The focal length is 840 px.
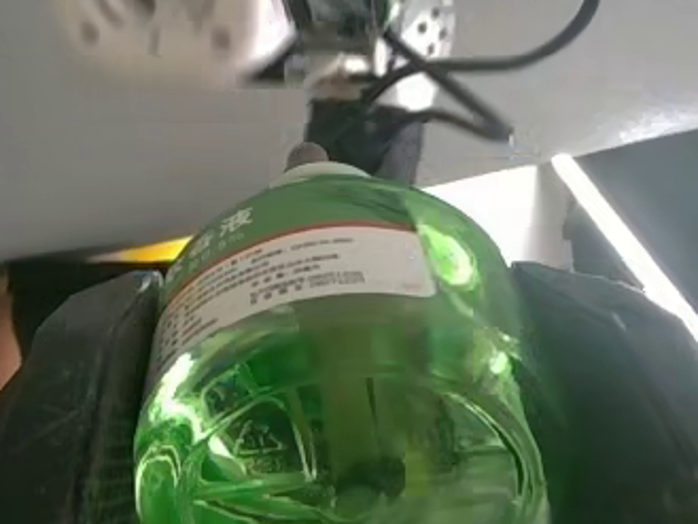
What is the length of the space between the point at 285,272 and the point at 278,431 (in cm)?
1.5

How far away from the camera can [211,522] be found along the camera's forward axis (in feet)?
0.280

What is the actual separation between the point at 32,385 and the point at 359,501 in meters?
0.035

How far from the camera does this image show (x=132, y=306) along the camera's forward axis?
0.277 feet

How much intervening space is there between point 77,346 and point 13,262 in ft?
2.925

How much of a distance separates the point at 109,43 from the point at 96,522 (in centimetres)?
14.4

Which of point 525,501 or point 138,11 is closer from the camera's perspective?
point 525,501

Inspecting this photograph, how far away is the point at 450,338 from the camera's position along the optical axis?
0.075 meters

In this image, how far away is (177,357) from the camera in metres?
0.076

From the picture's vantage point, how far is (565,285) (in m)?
0.087

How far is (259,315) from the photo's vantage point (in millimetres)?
74

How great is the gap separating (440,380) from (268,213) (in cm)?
2.7

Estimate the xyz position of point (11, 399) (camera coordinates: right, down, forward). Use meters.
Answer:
(-0.029, 0.012, 0.069)

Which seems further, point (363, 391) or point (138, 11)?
point (138, 11)

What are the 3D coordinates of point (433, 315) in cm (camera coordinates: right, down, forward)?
(0.7, 0.5, 7.5)

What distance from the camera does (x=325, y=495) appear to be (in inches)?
3.34

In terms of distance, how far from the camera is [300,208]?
0.088 metres

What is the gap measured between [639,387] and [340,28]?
167mm

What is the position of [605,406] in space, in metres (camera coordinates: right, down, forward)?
(0.022, 0.013, 0.076)

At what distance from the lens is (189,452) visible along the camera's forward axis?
7.9 cm
